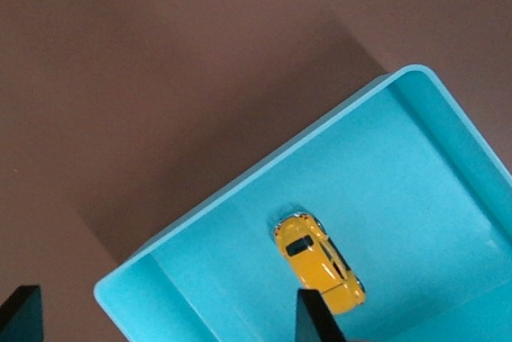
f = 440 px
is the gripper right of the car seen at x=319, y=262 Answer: no
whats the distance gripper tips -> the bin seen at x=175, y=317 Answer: 29.9 centimetres
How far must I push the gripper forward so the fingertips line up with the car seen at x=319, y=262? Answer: 21.9 centimetres
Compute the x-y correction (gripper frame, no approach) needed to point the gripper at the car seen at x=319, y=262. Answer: right by 11.9 centimetres, then down by 7.6 centimetres
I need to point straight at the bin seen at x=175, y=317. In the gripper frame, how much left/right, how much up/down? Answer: left by 1.3 centimetres, then down by 15.0 centimetres
